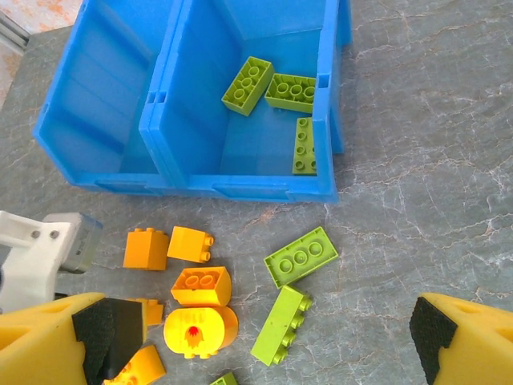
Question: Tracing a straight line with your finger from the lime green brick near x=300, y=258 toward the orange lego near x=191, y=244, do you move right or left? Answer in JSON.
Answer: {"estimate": "left"}

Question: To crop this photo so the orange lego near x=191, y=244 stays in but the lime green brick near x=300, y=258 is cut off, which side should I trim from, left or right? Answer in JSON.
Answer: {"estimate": "right"}

